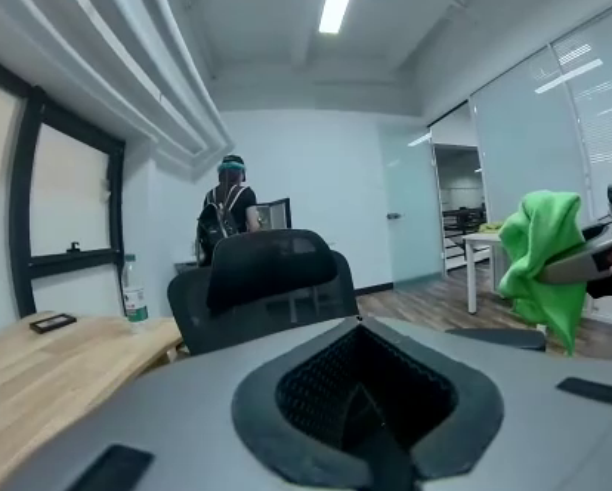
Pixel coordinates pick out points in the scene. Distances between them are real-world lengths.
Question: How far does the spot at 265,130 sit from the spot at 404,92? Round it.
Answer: 214 centimeters

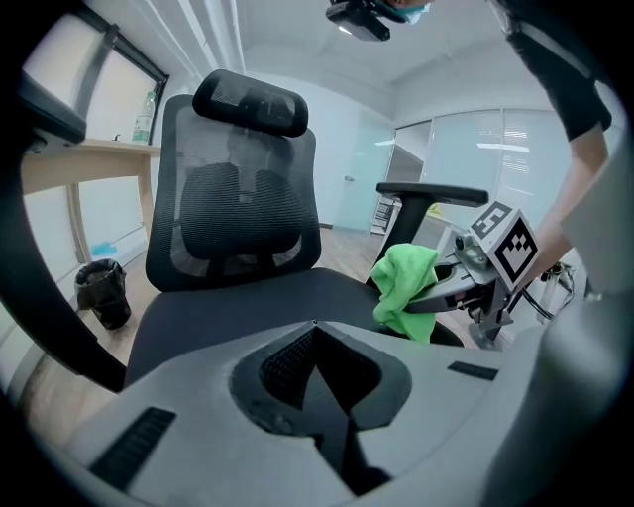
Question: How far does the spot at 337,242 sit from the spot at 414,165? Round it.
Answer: 274 centimeters

